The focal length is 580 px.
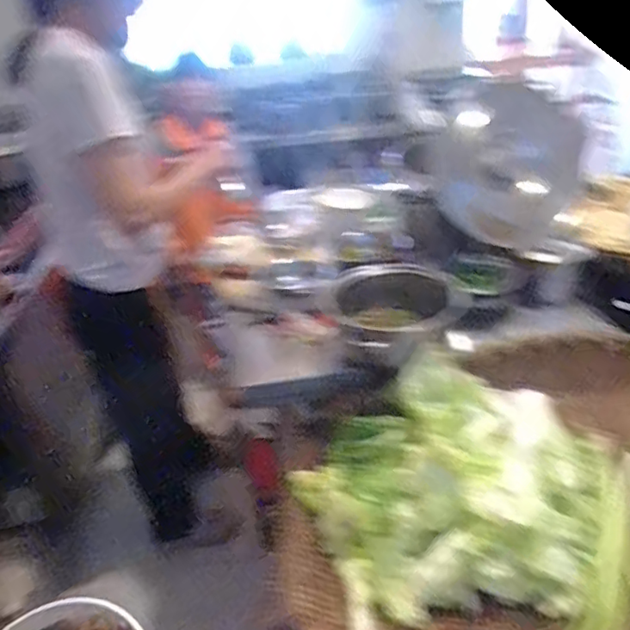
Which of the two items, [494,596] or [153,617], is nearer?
[494,596]

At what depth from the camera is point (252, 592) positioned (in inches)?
55.50

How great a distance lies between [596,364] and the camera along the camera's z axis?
965 millimetres

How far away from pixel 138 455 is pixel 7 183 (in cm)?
84.6

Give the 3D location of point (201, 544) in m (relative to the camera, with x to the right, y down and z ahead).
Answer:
(-0.306, 0.619, 1.578)

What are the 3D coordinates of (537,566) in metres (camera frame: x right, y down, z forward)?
(0.298, 0.337, 0.782)

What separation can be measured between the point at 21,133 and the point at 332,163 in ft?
3.523

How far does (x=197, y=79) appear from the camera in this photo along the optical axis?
1842mm

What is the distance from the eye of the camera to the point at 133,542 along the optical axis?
1604mm

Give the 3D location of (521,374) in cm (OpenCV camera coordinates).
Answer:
(36.2, 10.5, 102.7)

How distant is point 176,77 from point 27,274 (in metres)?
0.771

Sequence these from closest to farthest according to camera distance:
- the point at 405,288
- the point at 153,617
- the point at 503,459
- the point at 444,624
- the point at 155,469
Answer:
1. the point at 444,624
2. the point at 503,459
3. the point at 405,288
4. the point at 153,617
5. the point at 155,469

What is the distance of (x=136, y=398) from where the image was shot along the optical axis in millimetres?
1539

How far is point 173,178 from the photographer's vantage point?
46.63 inches

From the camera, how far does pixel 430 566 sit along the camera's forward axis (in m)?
0.799

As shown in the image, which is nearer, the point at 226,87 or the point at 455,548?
the point at 455,548

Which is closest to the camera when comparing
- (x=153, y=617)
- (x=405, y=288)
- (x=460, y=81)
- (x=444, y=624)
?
(x=444, y=624)

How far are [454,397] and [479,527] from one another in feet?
0.657

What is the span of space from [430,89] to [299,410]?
1.305 metres

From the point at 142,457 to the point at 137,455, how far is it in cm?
1.6

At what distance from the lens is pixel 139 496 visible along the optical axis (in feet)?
5.362

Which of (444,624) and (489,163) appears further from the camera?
(489,163)

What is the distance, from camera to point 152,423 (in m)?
1.587
